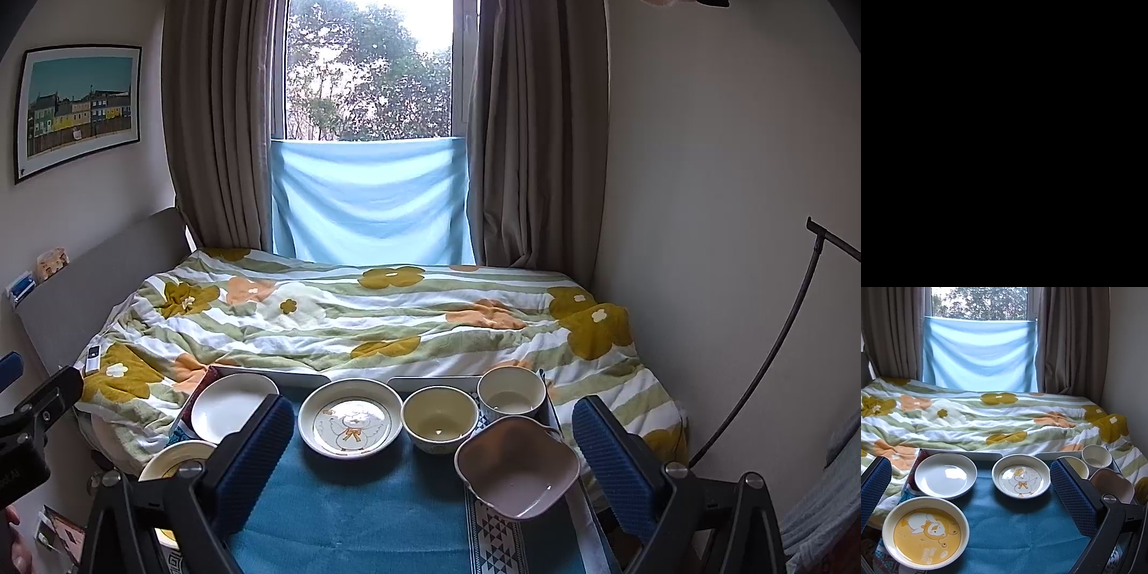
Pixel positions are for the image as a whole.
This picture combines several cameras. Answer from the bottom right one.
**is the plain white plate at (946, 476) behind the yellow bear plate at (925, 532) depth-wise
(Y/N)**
Y.

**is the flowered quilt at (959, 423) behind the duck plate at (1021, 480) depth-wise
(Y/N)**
Y.

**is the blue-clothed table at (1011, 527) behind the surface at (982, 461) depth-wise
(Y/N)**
N.

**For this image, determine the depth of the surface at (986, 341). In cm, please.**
Looks like 151.3 centimetres.

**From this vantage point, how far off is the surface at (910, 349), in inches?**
The surface at (910, 349) sits about 51.9 inches away.

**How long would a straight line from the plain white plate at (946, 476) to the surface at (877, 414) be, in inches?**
Close to 31.0 inches.

